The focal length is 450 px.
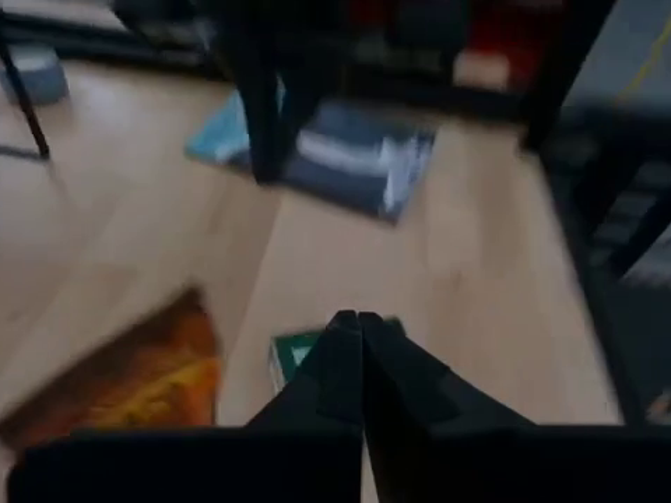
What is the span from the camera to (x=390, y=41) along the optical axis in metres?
0.23

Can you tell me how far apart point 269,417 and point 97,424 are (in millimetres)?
129

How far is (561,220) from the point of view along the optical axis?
41.6 centimetres

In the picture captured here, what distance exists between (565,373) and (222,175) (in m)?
0.32

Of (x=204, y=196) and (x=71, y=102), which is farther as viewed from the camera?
(x=71, y=102)

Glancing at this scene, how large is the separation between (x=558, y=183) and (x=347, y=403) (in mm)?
456

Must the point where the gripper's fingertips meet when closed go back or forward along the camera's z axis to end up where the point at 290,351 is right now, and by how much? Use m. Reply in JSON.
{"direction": "forward", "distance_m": 0.148}

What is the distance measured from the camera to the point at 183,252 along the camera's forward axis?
0.34 m

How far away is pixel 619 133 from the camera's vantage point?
0.51 meters

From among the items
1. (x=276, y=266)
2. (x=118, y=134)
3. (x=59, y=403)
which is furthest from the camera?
(x=118, y=134)

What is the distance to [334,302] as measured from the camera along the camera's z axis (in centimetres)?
32.4

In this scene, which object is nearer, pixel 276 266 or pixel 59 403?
pixel 59 403

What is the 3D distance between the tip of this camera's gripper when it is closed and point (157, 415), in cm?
11.4

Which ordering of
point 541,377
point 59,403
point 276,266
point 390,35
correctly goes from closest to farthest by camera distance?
point 59,403 → point 390,35 → point 541,377 → point 276,266

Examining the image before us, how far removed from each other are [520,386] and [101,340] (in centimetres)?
27.0

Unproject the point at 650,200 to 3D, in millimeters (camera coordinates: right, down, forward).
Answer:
(380, -62, 555)

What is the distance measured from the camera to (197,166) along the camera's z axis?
1.358ft

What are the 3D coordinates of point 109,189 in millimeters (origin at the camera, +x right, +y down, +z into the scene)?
(-194, -54, 382)

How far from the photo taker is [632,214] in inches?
22.43

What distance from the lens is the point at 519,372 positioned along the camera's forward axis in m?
0.30

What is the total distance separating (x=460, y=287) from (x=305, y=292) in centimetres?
11.8

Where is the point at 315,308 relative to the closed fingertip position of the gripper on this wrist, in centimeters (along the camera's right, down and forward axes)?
(-2.1, 2.0, 20.8)

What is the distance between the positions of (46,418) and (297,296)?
7.70 inches

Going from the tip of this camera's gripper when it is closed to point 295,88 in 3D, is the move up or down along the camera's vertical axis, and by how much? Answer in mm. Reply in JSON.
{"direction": "up", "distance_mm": 106}

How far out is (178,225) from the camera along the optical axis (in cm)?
35.9

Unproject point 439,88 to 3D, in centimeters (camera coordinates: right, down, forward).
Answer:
(12.0, -18.9, 53.1)
